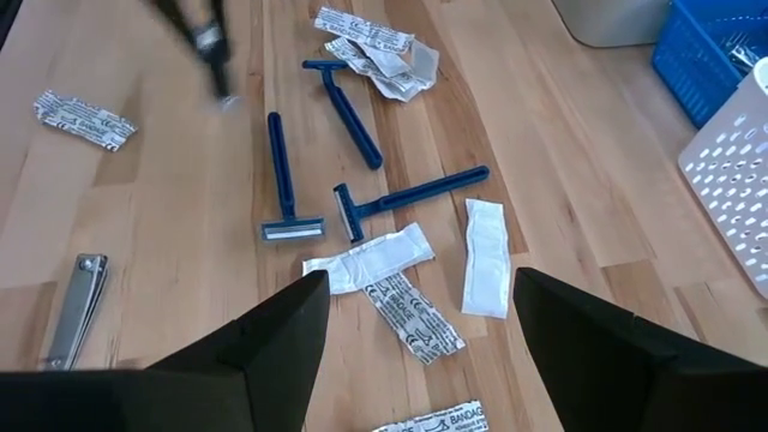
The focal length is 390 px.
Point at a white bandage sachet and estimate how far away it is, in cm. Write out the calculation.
Location: (489, 264)
Endpoints: (467, 258), (509, 259)
Span in pixels = sqrt((509 - 467)^2 + (259 - 258)^2) = 42 px
Real span: about 2.8 cm
Depth = focal length * real span / span in pixels = 390 * 2.8 / 42 = 26.0 cm
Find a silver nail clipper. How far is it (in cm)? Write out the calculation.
Location: (89, 274)
Endpoints: (61, 308), (91, 317)
Span in pixels = sqrt((91 - 61)^2 + (317 - 308)^2) = 31 px
Real span: about 1.8 cm
Depth = focal length * real span / span in pixels = 390 * 1.8 / 31 = 22.6 cm
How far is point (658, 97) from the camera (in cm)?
34.2
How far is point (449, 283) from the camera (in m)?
0.254
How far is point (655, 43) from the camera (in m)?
0.375
